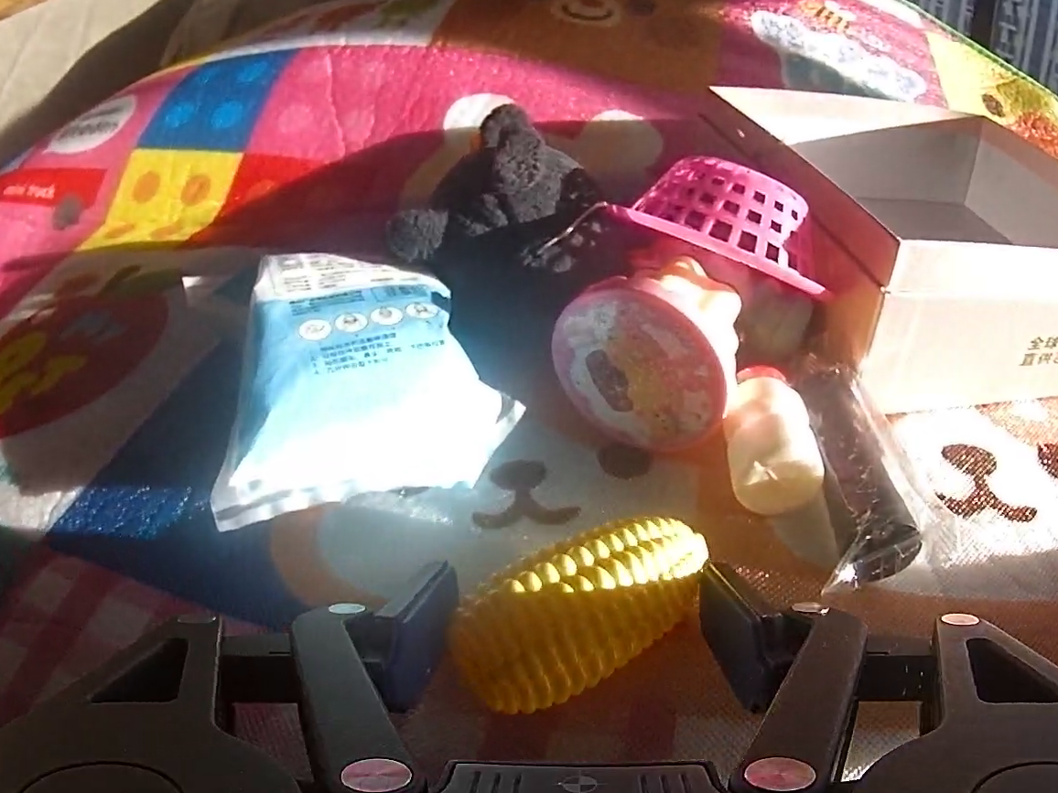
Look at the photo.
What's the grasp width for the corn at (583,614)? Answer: 3.0 centimetres, roughly.
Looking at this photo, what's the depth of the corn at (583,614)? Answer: That's 13.5 centimetres.
